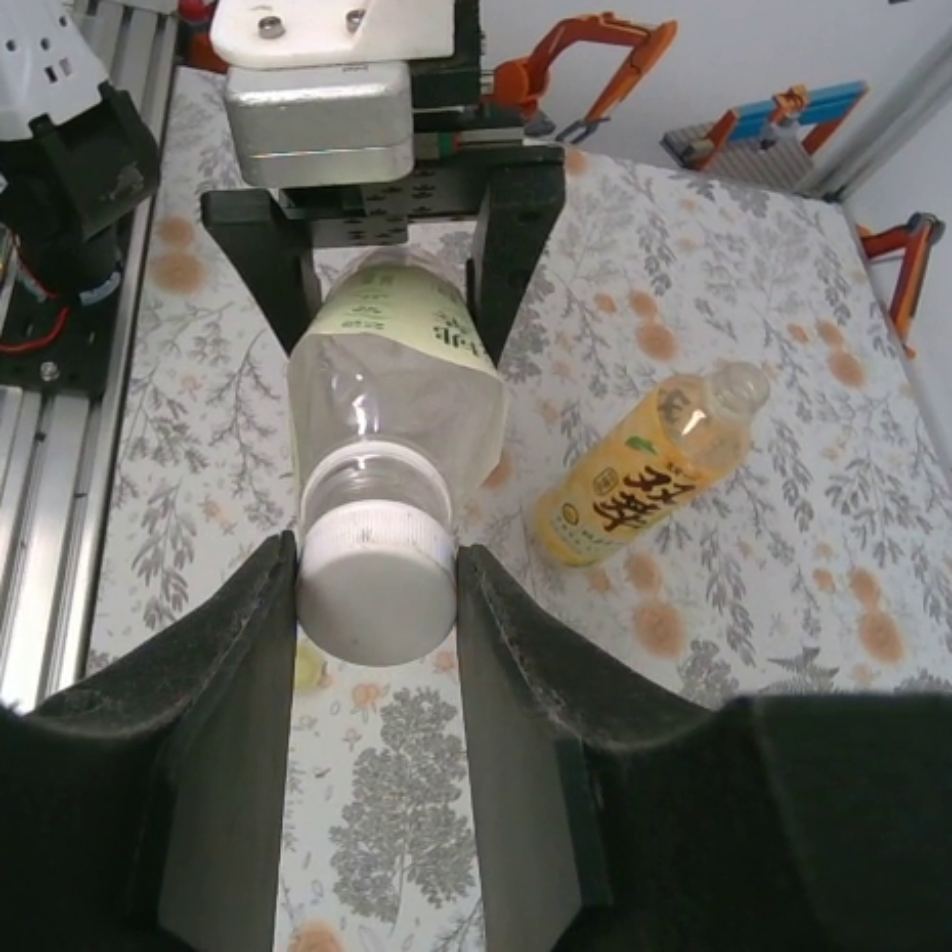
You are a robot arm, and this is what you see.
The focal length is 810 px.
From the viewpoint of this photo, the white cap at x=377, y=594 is 5.5in away.
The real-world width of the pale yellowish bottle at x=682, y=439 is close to 2.3in.
